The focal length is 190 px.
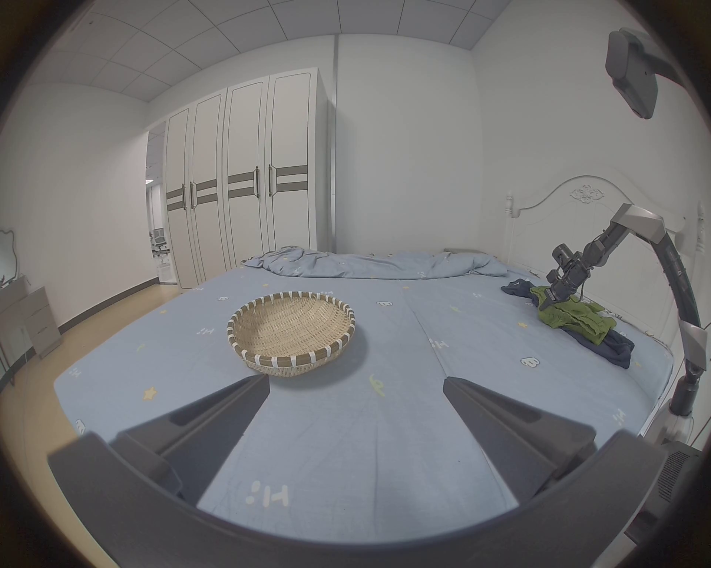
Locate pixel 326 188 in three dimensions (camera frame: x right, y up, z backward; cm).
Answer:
(-27.5, 89.1, -167.3)

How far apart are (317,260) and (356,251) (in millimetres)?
940

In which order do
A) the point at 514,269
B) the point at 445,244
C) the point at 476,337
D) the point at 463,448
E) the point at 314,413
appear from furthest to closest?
the point at 445,244
the point at 514,269
the point at 476,337
the point at 314,413
the point at 463,448

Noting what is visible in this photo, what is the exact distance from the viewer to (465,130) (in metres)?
1.462

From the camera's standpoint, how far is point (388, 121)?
1.499m

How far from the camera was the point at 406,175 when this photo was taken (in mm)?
1685

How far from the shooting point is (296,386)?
31.1cm

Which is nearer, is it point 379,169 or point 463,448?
point 463,448

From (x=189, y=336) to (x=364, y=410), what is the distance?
1.638 ft

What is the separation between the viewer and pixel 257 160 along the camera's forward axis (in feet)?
3.945

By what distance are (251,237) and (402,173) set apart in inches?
58.68

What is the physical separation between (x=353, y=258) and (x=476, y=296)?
63.5 centimetres

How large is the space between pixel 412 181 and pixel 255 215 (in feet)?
4.759

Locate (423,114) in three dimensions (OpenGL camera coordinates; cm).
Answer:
(66.4, 167.3, -144.6)

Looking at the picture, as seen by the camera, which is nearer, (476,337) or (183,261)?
(476,337)

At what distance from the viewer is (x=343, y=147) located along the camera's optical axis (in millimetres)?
1608

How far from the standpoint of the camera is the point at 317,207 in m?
1.372

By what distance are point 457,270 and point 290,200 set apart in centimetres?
121.3

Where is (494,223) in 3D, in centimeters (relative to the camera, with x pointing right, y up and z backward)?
(129.6, 56.3, -150.8)

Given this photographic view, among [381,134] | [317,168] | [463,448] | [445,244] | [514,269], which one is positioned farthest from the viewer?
[445,244]

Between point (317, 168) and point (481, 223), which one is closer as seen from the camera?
point (317, 168)

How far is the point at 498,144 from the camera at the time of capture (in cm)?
122.4

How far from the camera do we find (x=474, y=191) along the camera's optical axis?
169.4cm
